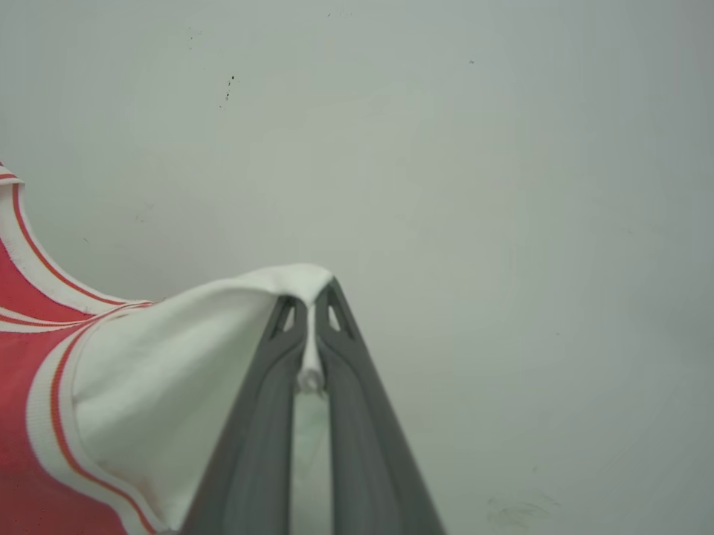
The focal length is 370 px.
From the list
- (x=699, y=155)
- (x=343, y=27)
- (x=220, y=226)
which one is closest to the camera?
(x=699, y=155)

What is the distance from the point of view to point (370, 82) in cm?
50.3

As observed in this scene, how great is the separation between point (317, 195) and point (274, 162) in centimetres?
8.4

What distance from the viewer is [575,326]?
1.657 ft

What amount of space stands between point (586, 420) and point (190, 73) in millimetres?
753

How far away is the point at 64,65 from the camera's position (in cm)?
56.3

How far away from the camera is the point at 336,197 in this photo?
1.745ft

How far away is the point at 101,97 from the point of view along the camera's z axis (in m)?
0.563

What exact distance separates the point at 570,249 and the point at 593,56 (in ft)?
0.727

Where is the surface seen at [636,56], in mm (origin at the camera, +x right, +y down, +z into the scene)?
(295, -223, 409)

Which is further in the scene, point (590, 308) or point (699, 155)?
point (590, 308)

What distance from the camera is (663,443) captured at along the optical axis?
50.8cm

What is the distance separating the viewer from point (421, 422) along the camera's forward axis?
0.554 metres

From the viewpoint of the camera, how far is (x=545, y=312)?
1.667 ft

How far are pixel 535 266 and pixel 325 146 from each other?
32.6cm

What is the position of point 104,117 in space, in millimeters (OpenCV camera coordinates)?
(-431, -258, 569)

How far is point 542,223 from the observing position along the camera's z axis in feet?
1.635

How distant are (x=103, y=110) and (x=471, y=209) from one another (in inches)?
24.32

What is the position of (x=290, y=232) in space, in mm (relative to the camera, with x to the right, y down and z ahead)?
(-101, -54, 547)

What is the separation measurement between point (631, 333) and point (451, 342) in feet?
0.717

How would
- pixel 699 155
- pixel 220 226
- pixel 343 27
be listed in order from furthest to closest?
pixel 220 226 → pixel 343 27 → pixel 699 155

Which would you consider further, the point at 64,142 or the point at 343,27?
the point at 64,142
